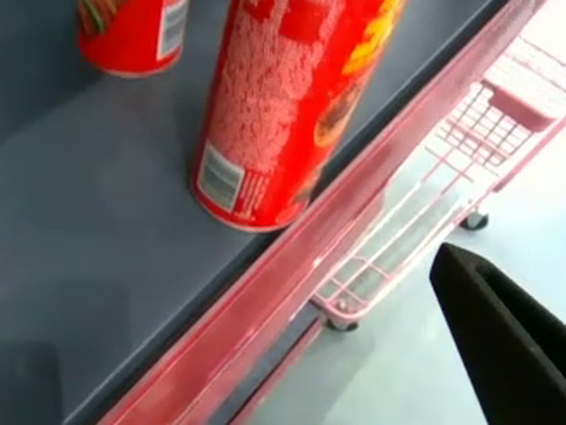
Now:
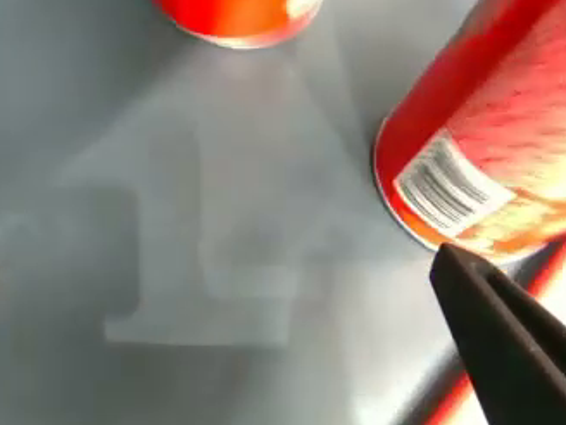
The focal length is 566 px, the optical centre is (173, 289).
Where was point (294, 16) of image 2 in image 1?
[158, 57]
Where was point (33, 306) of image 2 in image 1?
out of view
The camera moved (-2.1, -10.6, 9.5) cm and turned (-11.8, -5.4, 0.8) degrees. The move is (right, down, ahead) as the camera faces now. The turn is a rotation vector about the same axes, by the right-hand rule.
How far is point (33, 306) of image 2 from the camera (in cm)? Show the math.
In image 1: out of view, so can't triangulate
Estimated depth ≈ 18.4 cm
